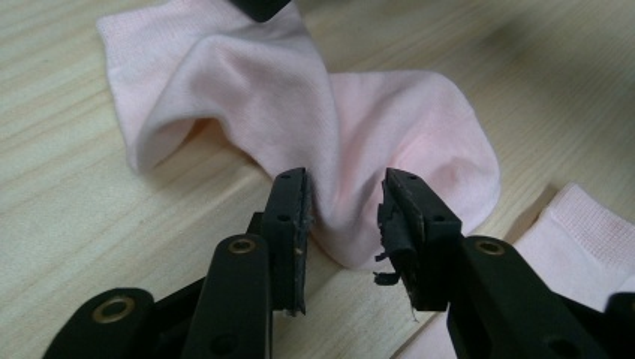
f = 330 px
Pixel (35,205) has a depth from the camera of 102 mm.
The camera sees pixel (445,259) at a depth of 73 mm.
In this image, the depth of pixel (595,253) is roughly 132 mm.
